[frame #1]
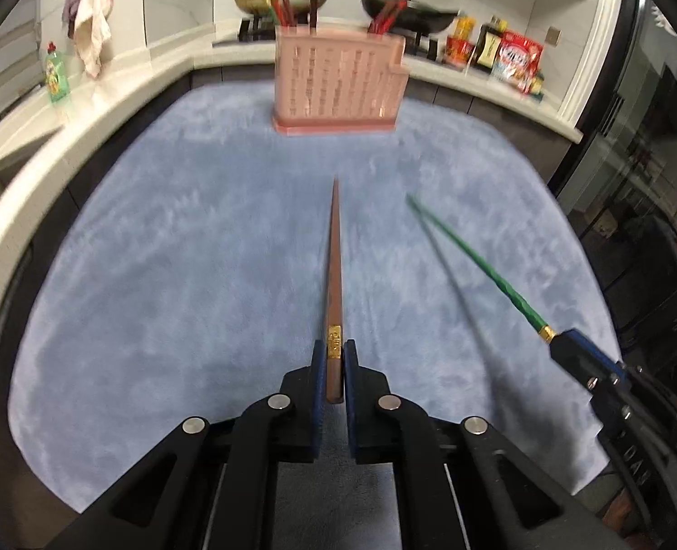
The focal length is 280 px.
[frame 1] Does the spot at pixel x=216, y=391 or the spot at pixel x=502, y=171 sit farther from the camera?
the spot at pixel x=502, y=171
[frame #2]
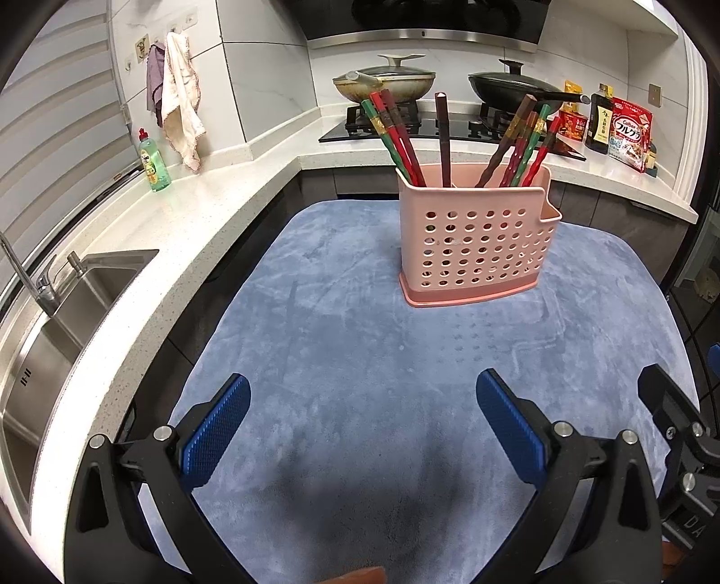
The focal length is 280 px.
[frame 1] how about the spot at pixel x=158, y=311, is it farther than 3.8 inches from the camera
yes
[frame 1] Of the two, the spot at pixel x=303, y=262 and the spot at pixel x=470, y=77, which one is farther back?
the spot at pixel x=470, y=77
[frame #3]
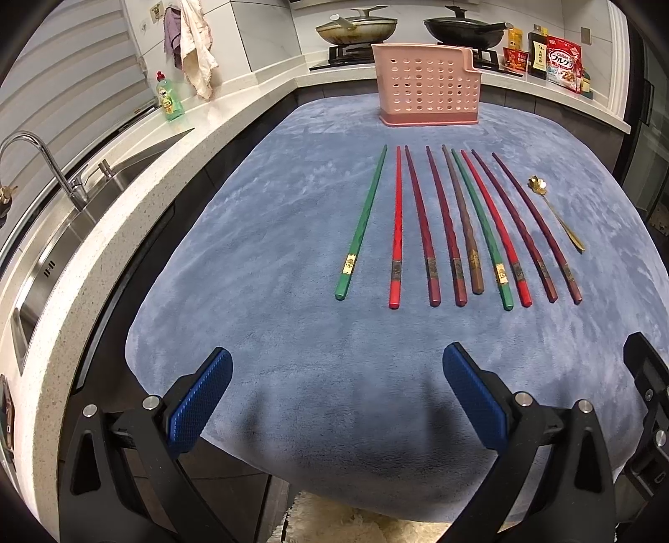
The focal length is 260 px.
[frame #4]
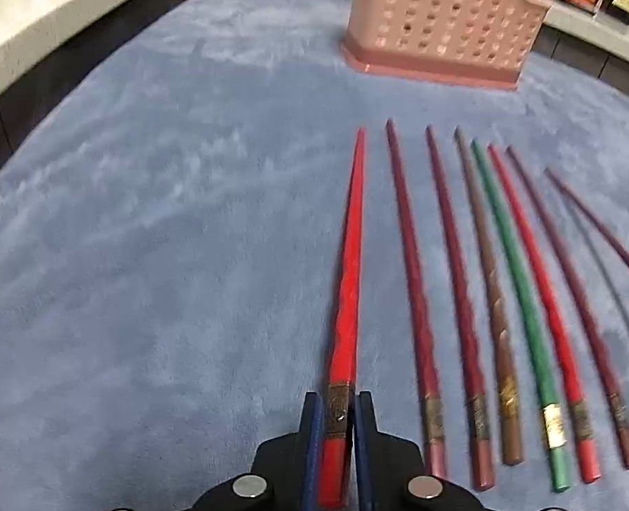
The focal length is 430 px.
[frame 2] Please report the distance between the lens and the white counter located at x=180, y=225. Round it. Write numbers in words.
seventeen inches
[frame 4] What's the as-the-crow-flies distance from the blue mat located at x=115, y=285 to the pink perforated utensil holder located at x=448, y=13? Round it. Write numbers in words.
thirteen inches
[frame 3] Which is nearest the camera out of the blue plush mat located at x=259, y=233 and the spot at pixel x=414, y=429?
the spot at pixel x=414, y=429
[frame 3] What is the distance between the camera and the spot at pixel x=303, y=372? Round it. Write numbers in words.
six inches
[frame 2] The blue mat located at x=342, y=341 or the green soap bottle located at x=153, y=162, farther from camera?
the green soap bottle
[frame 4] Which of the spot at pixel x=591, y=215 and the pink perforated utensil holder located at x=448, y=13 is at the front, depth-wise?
the spot at pixel x=591, y=215
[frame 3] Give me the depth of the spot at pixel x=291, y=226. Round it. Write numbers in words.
ten inches
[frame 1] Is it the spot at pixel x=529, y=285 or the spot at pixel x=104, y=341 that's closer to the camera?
the spot at pixel x=104, y=341
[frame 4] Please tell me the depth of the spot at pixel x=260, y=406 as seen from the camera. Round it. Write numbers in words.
six inches
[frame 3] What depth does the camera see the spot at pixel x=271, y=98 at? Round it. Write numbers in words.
twenty-one inches
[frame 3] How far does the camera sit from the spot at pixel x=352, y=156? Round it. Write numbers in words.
twelve inches
